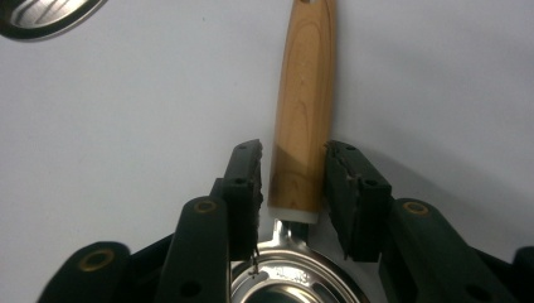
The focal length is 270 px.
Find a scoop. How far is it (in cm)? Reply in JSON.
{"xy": [291, 274], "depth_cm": 9.3}
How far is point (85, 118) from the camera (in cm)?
16.3
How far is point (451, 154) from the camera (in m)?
0.108
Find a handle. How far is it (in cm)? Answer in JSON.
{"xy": [305, 97], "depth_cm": 11.1}
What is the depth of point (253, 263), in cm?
9.8
